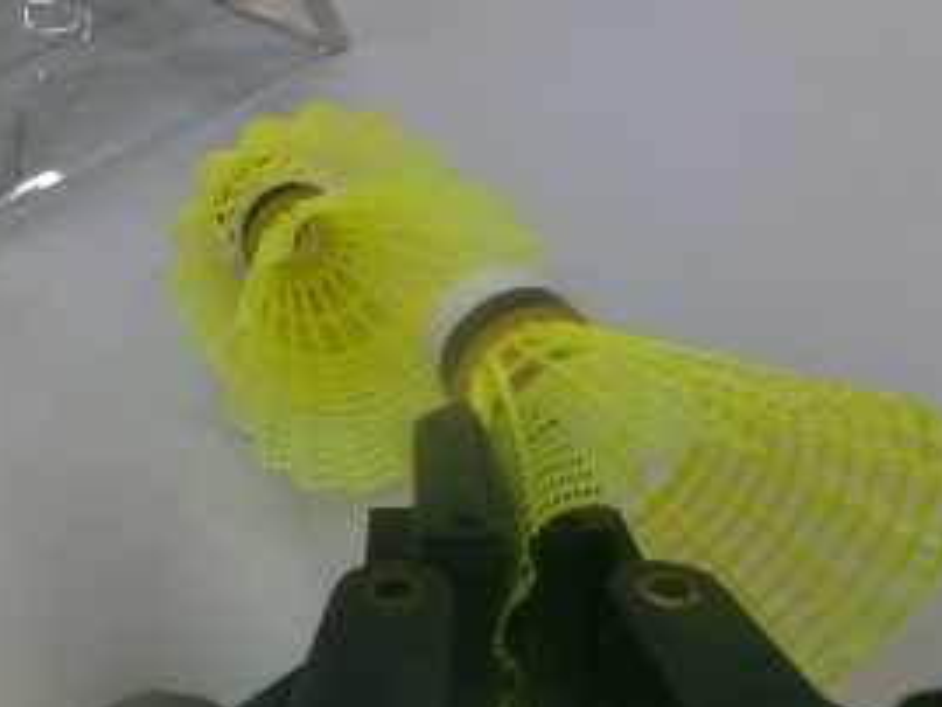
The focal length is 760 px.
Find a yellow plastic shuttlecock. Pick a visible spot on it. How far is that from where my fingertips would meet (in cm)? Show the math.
Where the fingertips would meet: pixel (476, 463), depth ≈ 11.2 cm
Yellow plastic shuttlecock: pixel (786, 481), depth ≈ 10.9 cm
Ahead = object depth − fingertip depth = 10.9 − 11.2 = -0.3 cm
Right of the fingertips ≈ 4.4 cm
Down from the fingertips ≈ 0.2 cm
Straight-line distance = √(ahead² + right² + down²) = √((-0.3)² + 4.4² + 0.2²) = 4.4 cm
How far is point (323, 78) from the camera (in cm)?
28.0
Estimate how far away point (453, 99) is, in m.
0.258
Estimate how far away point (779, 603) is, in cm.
10.8
